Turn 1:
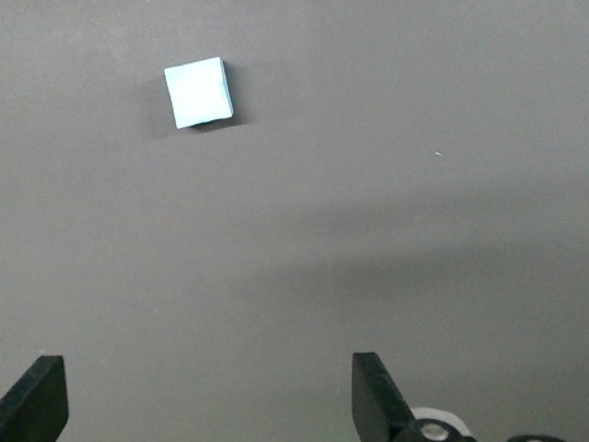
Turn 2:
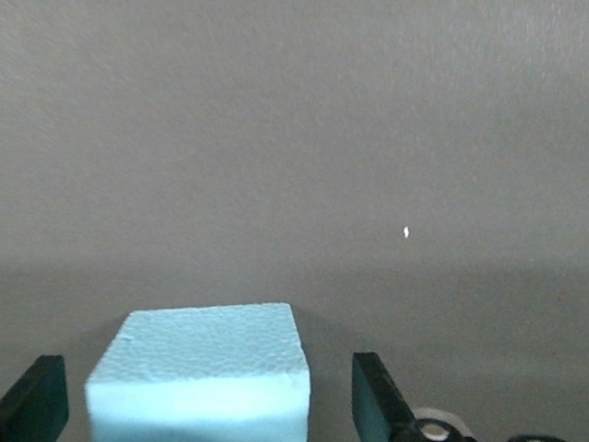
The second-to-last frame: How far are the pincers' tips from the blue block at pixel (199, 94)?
Something like 38.8 centimeters.
